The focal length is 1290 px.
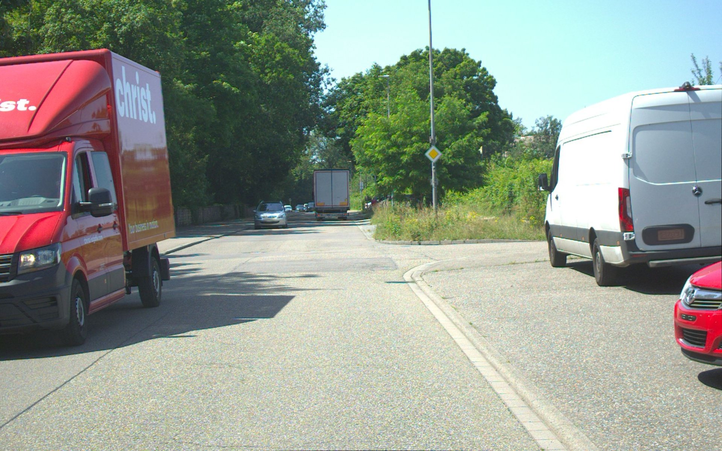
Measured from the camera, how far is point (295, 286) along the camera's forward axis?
21.0 meters

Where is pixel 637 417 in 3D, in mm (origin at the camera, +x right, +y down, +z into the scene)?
(1819, 1274, 8397)

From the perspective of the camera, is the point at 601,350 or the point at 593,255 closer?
the point at 601,350

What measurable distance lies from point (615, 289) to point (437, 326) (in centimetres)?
405

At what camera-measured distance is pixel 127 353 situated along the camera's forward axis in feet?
40.4

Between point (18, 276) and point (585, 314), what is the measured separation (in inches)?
250

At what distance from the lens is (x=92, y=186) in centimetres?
1420

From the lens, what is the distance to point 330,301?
18007 mm

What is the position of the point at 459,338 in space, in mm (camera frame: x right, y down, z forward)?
(1045, 1213, 13357)

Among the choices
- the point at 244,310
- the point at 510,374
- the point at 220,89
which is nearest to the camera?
the point at 510,374

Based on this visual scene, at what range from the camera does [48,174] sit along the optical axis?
635 inches

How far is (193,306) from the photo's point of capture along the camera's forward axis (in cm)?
1746

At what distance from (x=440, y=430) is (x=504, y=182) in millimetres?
61578

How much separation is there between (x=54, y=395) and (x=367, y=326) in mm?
5253

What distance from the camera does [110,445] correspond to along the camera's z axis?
307 inches

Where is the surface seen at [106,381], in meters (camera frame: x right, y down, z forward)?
(-2.07, 1.31, 10.58)

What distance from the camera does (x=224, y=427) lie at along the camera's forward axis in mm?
8385

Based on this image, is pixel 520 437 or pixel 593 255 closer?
pixel 520 437

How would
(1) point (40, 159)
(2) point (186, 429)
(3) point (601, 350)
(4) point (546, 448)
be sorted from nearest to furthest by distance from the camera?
(4) point (546, 448) < (2) point (186, 429) < (3) point (601, 350) < (1) point (40, 159)

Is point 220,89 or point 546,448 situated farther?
point 220,89

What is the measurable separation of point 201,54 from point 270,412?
216 ft

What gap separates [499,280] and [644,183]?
4838 mm

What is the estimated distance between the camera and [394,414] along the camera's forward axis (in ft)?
29.0
